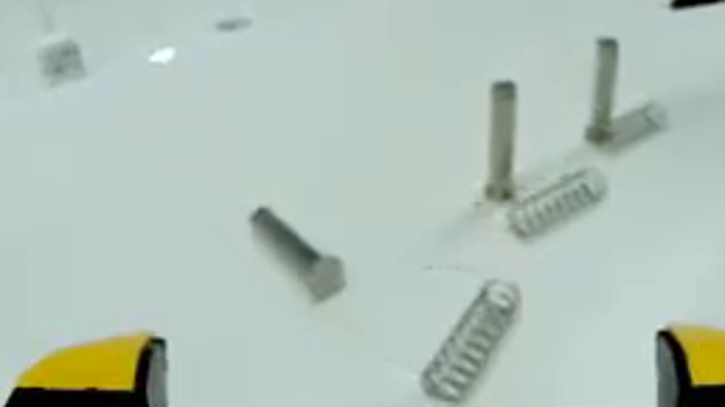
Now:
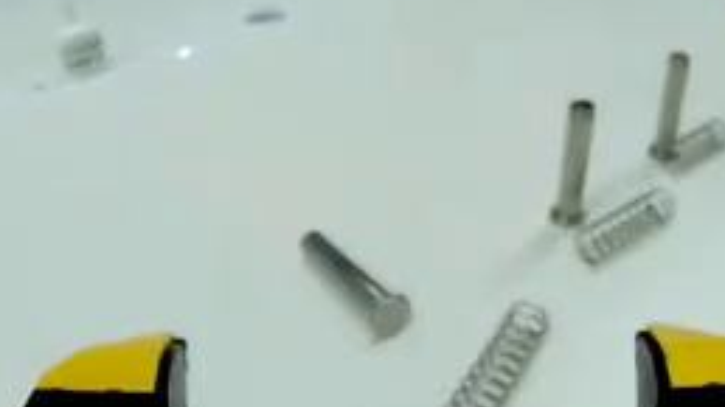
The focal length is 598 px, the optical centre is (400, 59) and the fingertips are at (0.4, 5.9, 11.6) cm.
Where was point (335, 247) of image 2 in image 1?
[284, 223]
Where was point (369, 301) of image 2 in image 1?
[309, 268]
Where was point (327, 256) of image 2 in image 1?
[275, 231]
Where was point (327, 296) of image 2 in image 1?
[275, 268]
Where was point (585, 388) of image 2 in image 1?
[538, 359]
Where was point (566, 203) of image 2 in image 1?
[498, 181]
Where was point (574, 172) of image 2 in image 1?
[502, 151]
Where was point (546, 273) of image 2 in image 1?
[479, 245]
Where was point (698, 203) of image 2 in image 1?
[629, 181]
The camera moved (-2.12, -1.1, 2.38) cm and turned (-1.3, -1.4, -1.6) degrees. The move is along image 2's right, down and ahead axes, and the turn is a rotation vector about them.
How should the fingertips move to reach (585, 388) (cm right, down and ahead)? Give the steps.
Match in image 1: (538, 359)
Lens distortion: too large to triangulate
Estimated depth ≈ 17.0 cm
Right of the camera ≈ 6.2 cm
Down from the camera ≈ 10.9 cm
From the fingertips = (right, down, depth) - fingertips = (6.2, 10.9, 17.0) - (0.4, 5.9, 11.6) = (5.8, 5.0, 5.4) cm
Would closing now pinch that exact spot? no
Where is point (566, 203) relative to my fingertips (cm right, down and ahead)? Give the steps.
Match in image 1: (498, 181)
Lens distortion: too large to triangulate
Estimated depth ≈ 24.9 cm
Right of the camera ≈ 7.3 cm
Down from the camera ≈ 6.3 cm
From the fingertips = (right, down, depth) - fingertips = (7.3, 6.3, 24.9) - (0.4, 5.9, 11.6) = (6.9, 0.4, 13.3) cm
Would closing now pinch that exact spot? no
